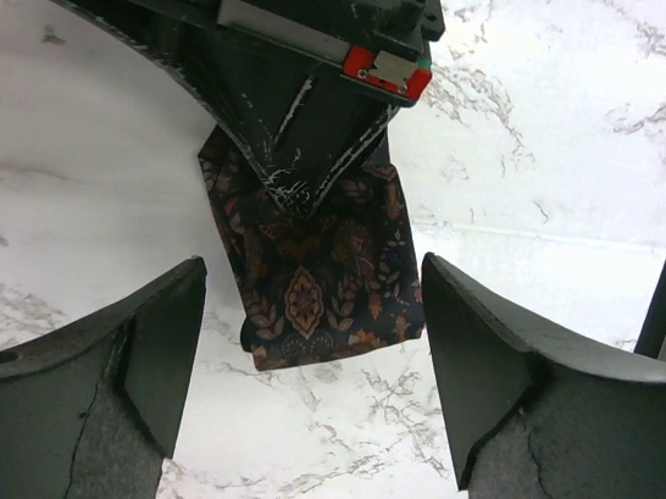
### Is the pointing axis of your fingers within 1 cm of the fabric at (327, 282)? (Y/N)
N

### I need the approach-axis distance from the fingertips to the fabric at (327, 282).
9 mm

